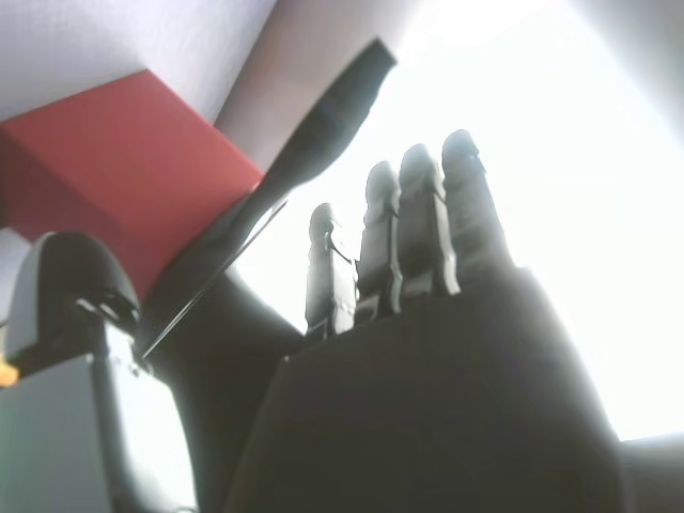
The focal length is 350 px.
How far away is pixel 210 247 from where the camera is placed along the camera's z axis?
0.20 metres
